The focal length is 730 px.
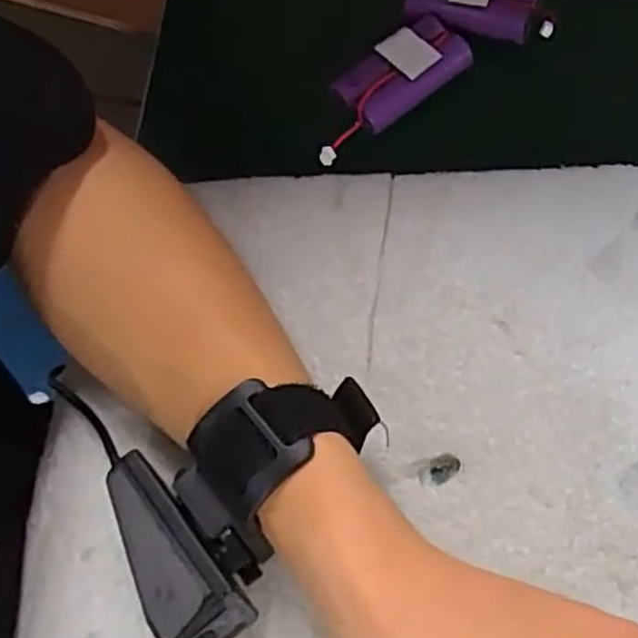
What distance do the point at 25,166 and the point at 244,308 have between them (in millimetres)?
89

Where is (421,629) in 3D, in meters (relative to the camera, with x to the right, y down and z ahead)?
(0.029, 0.084, 0.195)

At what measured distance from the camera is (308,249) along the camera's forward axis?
1.095ft

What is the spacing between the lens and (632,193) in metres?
0.307

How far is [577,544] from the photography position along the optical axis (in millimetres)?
258

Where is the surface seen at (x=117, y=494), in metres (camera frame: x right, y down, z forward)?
(-0.067, 0.061, 0.272)

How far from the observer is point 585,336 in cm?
28.6

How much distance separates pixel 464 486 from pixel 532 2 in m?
0.248

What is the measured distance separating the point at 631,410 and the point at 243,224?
192mm

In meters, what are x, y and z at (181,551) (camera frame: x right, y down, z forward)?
(-0.042, 0.075, 0.247)

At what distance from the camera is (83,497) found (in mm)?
313

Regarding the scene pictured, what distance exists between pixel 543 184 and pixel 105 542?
0.774 feet

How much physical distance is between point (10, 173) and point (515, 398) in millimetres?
202

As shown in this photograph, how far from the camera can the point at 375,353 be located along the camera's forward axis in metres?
0.306

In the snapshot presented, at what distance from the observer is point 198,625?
238mm

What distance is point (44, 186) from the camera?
0.285 m

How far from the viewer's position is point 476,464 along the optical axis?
27.9 cm
